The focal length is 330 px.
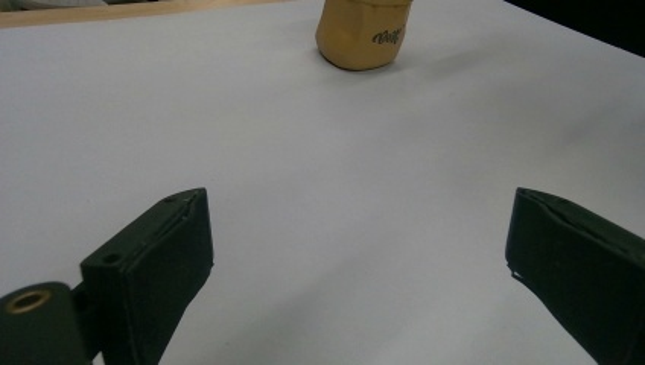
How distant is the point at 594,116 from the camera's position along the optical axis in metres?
0.316

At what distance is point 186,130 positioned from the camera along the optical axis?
0.731 feet

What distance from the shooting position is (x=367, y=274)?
0.165 m

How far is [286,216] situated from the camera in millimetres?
184

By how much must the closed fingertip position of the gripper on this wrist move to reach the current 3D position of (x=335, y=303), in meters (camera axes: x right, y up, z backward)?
(-0.004, -0.048, -0.039)

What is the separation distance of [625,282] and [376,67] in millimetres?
292

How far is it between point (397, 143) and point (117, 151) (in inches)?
7.32

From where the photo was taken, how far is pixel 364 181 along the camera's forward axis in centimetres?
21.1

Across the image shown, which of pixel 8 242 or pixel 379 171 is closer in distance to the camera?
pixel 8 242

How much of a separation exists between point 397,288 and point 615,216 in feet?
0.567

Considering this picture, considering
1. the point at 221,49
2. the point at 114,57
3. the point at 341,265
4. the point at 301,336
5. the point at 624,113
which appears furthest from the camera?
the point at 624,113

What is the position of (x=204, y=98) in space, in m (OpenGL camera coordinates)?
(-0.090, 0.065, -0.251)

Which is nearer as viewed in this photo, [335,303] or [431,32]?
[335,303]

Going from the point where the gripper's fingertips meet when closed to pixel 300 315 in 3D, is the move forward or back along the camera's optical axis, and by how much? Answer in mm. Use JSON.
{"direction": "forward", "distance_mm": 33}

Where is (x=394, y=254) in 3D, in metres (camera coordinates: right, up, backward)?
(0.038, -0.038, -0.176)

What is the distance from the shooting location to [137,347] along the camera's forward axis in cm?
6.2

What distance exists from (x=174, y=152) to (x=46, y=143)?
7.4 centimetres

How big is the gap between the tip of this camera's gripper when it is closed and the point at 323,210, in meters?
0.078

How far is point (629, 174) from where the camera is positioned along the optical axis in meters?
0.257

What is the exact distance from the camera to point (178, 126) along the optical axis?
0.736 ft

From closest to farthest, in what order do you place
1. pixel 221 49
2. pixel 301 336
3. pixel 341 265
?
pixel 301 336 → pixel 341 265 → pixel 221 49

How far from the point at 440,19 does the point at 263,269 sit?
446 millimetres

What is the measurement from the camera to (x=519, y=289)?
171 millimetres

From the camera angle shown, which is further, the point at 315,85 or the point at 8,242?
the point at 315,85

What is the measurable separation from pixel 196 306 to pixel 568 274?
5.27 inches

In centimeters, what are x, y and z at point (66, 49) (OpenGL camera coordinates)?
(-21.4, 11.1, -27.3)

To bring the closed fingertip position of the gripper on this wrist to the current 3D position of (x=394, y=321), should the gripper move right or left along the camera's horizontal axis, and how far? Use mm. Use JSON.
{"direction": "right", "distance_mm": 23}
